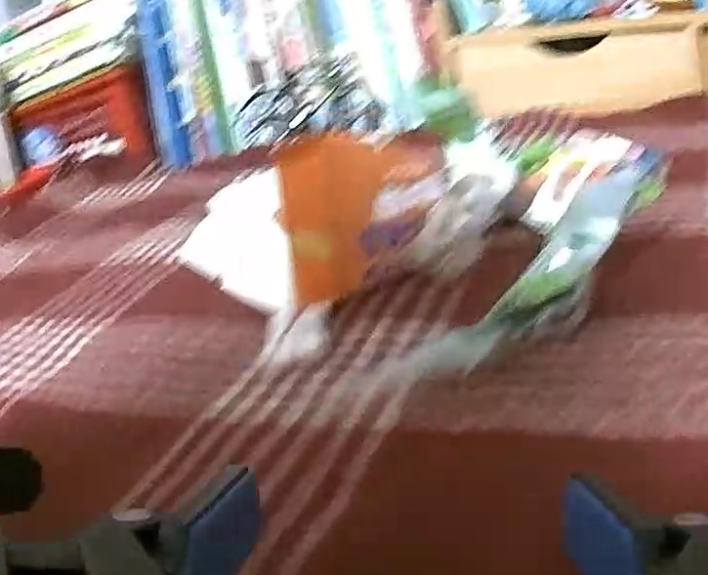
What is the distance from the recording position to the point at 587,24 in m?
0.639

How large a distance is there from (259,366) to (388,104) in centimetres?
51.1

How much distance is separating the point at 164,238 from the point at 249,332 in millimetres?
211

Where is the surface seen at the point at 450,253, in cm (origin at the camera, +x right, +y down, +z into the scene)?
(4.7, -1.7, 35.3)

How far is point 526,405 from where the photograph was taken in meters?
0.242

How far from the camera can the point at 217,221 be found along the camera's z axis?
0.409m

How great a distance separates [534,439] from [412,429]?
0.144 ft

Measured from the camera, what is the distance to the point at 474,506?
205 mm

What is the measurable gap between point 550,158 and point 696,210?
88 mm

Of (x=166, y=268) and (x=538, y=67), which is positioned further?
(x=538, y=67)

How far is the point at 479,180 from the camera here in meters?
0.370

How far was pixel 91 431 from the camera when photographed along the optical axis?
299 mm

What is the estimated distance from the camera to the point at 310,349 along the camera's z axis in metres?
0.321

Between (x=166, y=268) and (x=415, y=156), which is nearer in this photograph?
(x=415, y=156)

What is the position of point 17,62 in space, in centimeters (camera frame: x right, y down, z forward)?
(-45.8, -30.2, 87.3)

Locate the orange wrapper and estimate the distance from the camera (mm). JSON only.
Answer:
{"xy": [331, 222], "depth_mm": 344}

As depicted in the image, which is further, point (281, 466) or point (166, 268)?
point (166, 268)

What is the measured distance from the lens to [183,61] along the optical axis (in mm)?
812
